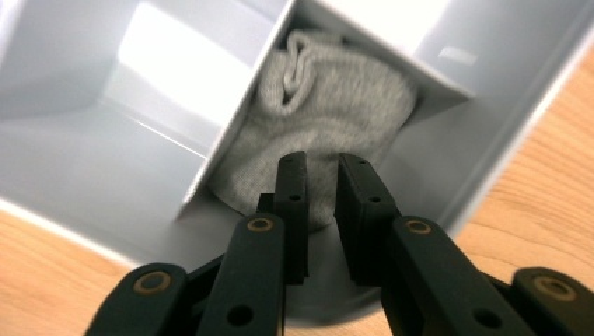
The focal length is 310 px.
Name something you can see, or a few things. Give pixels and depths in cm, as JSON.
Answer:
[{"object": "balled grey sock", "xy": [329, 119], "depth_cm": 10.6}]

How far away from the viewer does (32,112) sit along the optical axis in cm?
10.1

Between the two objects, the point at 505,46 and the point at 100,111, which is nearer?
the point at 505,46

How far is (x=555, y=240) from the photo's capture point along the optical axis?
0.166 metres

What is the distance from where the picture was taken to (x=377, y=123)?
11.1cm

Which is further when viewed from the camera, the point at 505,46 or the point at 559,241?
the point at 559,241

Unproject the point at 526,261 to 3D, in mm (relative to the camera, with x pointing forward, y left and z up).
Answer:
(167, -127, -52)

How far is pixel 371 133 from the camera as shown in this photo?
102 millimetres

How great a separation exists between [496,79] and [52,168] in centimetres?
12.7

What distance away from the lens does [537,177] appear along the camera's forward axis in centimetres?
15.7

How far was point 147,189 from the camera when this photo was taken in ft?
0.324

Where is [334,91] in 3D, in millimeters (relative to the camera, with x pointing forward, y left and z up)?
(108, -13, 27)

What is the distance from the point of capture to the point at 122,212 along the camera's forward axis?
0.084m

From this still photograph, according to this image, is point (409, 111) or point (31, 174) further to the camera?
point (409, 111)

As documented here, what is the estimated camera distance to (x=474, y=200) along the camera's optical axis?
72mm

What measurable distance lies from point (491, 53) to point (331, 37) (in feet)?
0.164

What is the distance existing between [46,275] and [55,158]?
0.341 ft

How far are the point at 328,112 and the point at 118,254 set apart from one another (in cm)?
7.7
